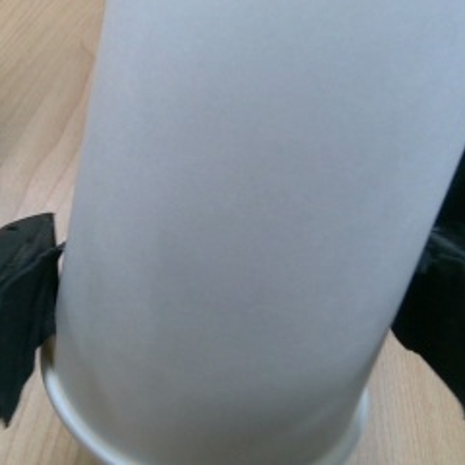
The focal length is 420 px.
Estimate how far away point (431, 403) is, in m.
0.20
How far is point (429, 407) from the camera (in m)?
0.20
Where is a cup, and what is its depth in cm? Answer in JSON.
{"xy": [250, 212], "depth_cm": 5.9}
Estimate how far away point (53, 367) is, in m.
0.09
